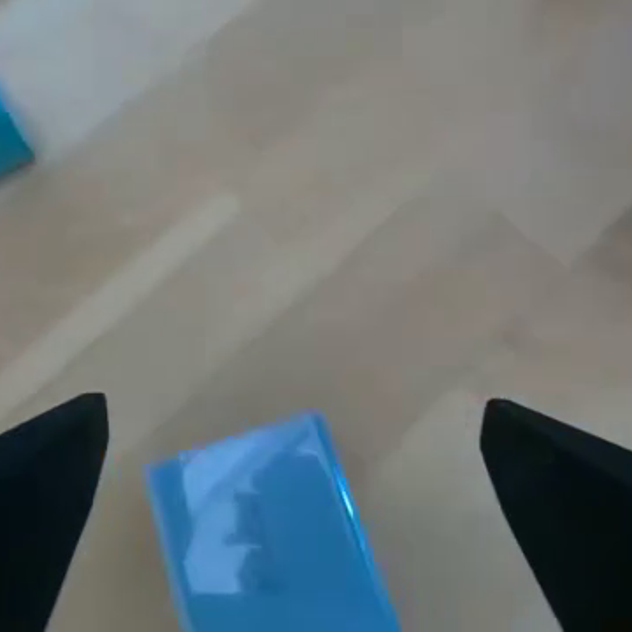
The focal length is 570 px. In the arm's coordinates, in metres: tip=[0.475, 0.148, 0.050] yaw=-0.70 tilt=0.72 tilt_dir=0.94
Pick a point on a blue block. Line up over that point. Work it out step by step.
Blue block: pixel (262, 538)
Going straight down, the gripper lands at: (288, 439)
Error right in the picture ≈ -0.007 m
Error up in the picture ≈ -0.021 m
Picture right, in the arm's axes = (cos(yaw), sin(yaw)) = (cos(-0.70), sin(-0.70)) = (0.765, -0.644)
Picture up, in the arm's axes = (-sin(yaw), cos(yaw)) = (0.644, 0.765)
Move = error right × picture right + error up × picture up = -0.007 × (0.765, -0.644) + (-0.021) × (0.644, 0.765) = (-0.019, -0.012) m
New position = tip + move = (0.475, 0.148) + (-0.019, -0.012) = (0.456, 0.136) m
Length of the move = √((-0.019)² + (-0.012)²) = 0.022 m
Lined up already (within 0.02 m)? 0.022 ≥ 0.02, so no
